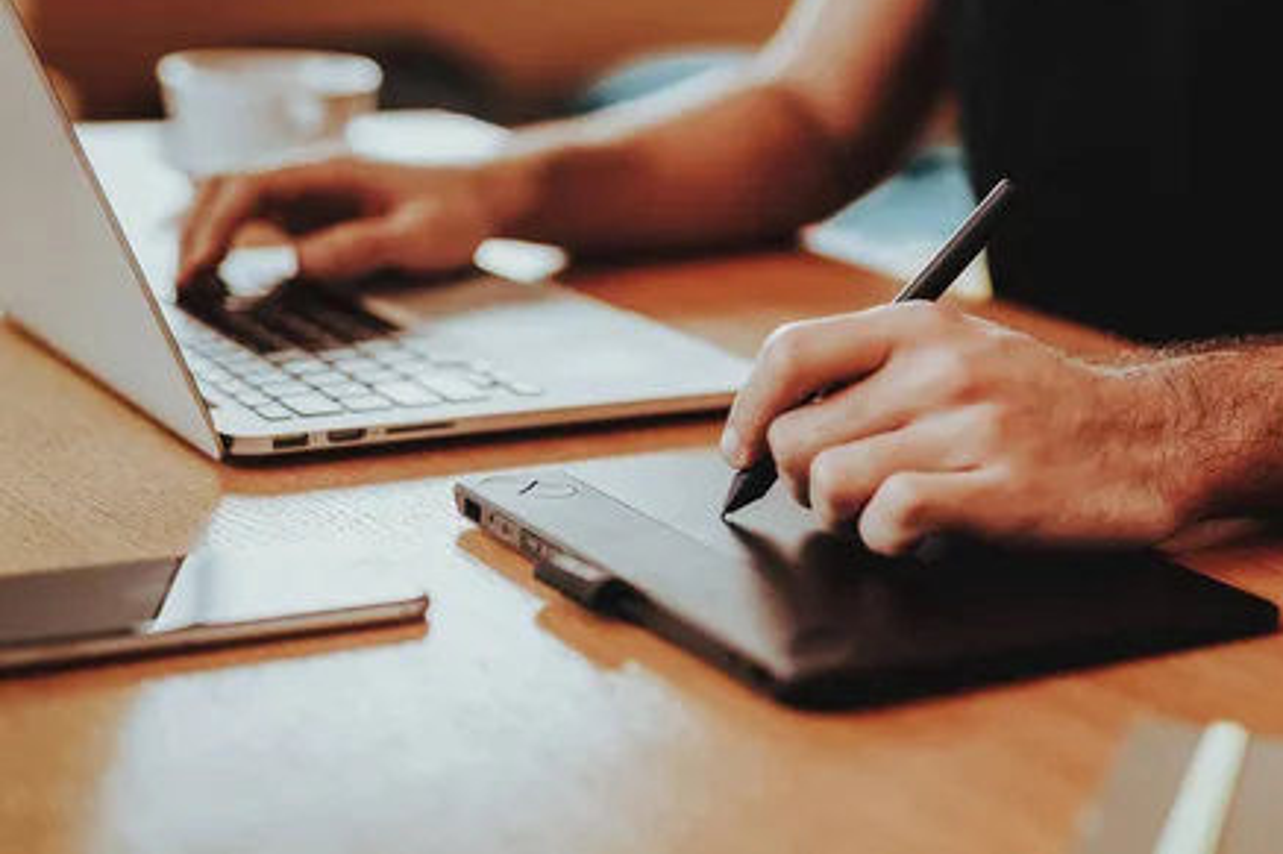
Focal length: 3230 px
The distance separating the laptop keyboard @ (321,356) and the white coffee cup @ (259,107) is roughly 36 cm.
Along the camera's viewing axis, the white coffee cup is 137 cm out.
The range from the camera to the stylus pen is 92 cm.
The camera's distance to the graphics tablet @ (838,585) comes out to 82 cm.
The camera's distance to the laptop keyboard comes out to 103 cm.
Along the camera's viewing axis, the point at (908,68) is 145 cm out.
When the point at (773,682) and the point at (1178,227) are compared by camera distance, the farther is the point at (1178,227).
